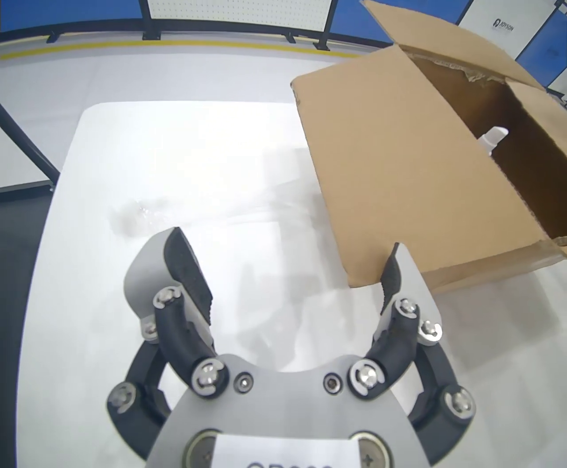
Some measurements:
### Depth to pixel (502, 416), please. Give it in mm. Use a full sentence.
Looking through the camera, pixel (502, 416) is about 203 mm away.

### Work out whether pixel (502, 284) or pixel (89, 348) is the more distant one. Use a full sentence.
From the camera's viewpoint, the farther of pixel (502, 284) and pixel (89, 348) is pixel (502, 284).

### I'm checking: pixel (341, 311) further than 400 mm from the camera? Answer yes or no.
no

### Give me the direct distance from pixel (192, 135) to pixel (341, 311). Give it in mm. Use a full sentence.
Pixel (192, 135) and pixel (341, 311) sit about 320 mm from each other.

### What is the true 3D distance from pixel (455, 254) to pixel (77, 365)? Give it in mm. Use a full sentence.
distance from pixel (455, 254) to pixel (77, 365) is roughly 310 mm

### what's the real distance pixel (502, 284) to pixel (502, 416)
Give it in mm. Use a full sentence.
The direct distance between pixel (502, 284) and pixel (502, 416) works out to 174 mm.

